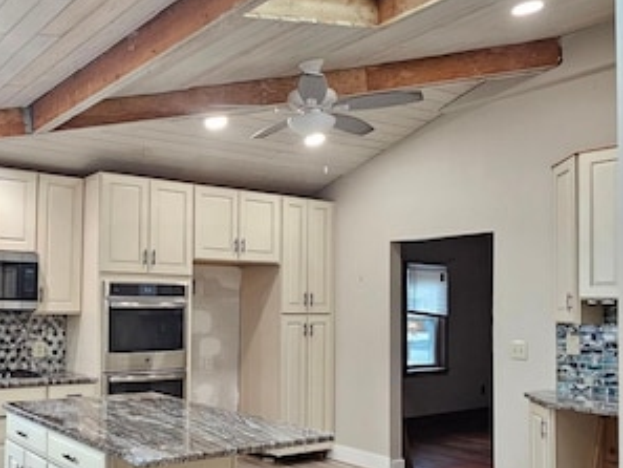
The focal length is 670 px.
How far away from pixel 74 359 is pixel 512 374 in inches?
123

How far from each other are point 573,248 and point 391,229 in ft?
5.68

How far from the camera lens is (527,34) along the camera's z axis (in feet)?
14.5

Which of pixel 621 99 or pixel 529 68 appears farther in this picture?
pixel 529 68

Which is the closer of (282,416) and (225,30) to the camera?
(225,30)

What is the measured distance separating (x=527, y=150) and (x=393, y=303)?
1.56 metres

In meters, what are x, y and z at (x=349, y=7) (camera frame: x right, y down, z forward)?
(0.16, -1.09, 3.43)

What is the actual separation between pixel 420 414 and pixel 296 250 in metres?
3.24

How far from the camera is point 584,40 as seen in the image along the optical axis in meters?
4.66

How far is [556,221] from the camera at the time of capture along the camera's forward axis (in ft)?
14.8

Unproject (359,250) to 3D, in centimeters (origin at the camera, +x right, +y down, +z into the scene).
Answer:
(39, 16, 602)

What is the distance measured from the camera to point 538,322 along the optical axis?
481 cm

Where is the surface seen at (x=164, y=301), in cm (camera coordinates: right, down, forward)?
(-112, 51, 493)

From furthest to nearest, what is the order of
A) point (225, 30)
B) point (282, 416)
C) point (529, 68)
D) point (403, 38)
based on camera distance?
point (282, 416), point (529, 68), point (403, 38), point (225, 30)

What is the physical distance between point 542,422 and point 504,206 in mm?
1567

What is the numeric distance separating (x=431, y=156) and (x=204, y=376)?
2645 millimetres

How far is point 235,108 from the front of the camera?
3968 mm

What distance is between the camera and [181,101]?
12.7 feet

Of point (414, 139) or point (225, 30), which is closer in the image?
point (225, 30)

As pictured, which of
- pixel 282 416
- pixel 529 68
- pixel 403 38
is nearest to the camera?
pixel 403 38

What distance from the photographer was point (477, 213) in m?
5.22

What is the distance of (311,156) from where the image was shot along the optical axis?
18.5 ft

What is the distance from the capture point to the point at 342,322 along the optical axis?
6.05 metres
